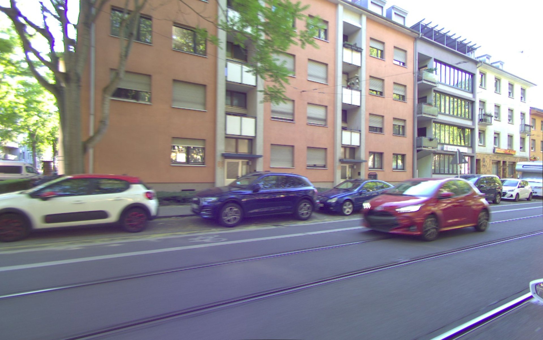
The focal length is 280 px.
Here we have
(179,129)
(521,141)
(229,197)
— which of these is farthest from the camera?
(521,141)

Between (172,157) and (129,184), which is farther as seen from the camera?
(172,157)

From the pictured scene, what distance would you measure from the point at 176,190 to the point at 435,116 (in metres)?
24.8

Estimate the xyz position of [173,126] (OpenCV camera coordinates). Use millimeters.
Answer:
(-5191, -2270, 14469)

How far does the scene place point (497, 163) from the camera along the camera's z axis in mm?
33455

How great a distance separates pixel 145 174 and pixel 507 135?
1656 inches

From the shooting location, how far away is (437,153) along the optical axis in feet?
88.8

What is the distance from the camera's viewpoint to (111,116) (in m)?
13.1

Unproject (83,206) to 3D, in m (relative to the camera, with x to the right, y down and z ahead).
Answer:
(-4.69, 0.82, 6.87)

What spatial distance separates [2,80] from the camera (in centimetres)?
2082

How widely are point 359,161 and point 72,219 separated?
18.4 m

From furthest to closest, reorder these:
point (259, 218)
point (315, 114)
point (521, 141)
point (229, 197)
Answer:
point (521, 141), point (315, 114), point (259, 218), point (229, 197)

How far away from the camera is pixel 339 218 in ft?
33.1

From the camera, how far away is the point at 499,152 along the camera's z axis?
33544 millimetres

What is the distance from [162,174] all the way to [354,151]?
46.0 ft

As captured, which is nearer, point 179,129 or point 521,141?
point 179,129

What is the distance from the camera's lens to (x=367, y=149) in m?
22.3

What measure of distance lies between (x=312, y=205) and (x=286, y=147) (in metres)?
8.31

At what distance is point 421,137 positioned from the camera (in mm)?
24444

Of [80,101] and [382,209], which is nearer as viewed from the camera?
[382,209]

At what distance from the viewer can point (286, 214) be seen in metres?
10.4

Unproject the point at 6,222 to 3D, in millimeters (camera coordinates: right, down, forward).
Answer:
(-5987, 1078, 6249)

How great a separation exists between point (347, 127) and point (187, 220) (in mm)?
16529
